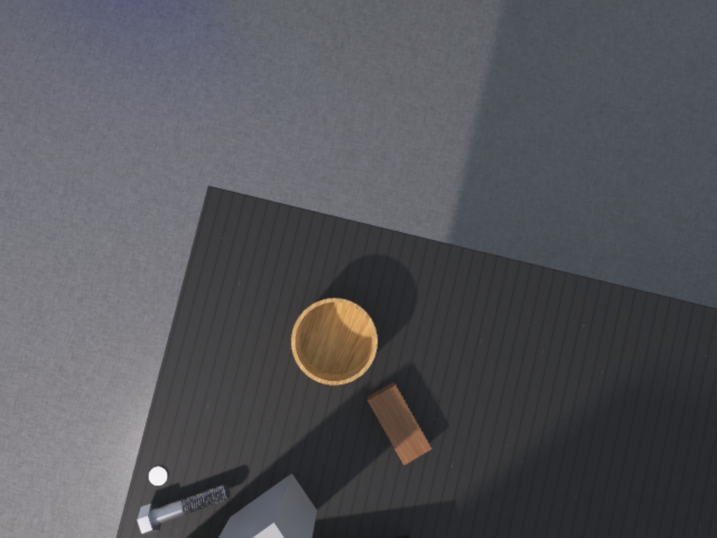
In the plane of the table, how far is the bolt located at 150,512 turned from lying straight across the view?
19°
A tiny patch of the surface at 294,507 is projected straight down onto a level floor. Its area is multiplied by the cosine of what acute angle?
90°
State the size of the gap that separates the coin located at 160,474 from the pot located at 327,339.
23.2 centimetres
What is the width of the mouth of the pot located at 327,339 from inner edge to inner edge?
9.8 centimetres
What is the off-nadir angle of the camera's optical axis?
3°
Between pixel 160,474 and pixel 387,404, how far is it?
31.5 centimetres
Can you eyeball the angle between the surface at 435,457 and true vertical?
90°
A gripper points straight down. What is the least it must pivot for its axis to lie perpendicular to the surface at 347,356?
0°
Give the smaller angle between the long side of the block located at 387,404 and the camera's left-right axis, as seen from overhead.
60°
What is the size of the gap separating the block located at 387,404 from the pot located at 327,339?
3.6 centimetres
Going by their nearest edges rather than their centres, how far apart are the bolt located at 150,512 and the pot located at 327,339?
18.2 centimetres
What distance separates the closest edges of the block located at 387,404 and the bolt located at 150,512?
21.4 centimetres
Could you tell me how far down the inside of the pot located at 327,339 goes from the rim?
4.4 centimetres
